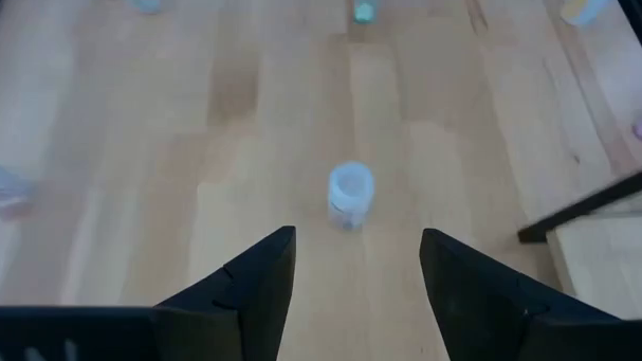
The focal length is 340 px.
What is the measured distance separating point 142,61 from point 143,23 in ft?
0.18

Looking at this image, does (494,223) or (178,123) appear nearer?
(494,223)

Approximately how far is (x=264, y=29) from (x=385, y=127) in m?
0.18

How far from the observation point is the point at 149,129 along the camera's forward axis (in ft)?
1.07

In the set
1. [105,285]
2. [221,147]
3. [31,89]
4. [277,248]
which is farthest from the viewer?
[31,89]

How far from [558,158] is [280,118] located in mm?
266

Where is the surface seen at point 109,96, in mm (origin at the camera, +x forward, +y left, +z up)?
(340, 208, 82)

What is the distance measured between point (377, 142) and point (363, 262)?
0.11 meters

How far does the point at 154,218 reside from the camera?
0.29 m

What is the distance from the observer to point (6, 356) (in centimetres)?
3.8

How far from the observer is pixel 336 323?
257 millimetres

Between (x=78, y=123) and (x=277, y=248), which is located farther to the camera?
(x=78, y=123)

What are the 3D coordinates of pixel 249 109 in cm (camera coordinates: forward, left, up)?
(33.5, 7.0, 6.9)

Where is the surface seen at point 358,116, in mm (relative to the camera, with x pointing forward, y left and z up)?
(331, -36, 61)

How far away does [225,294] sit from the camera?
0.211 feet

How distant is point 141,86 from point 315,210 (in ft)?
0.72

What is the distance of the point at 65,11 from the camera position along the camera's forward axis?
386 millimetres

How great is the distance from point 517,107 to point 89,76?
43.3 cm

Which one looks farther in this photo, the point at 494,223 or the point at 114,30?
the point at 114,30

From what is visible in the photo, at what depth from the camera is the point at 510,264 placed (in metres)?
0.28

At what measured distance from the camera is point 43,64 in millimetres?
356

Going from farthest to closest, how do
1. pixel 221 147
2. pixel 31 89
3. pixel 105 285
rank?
pixel 31 89, pixel 221 147, pixel 105 285

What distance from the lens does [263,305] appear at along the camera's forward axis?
0.229ft
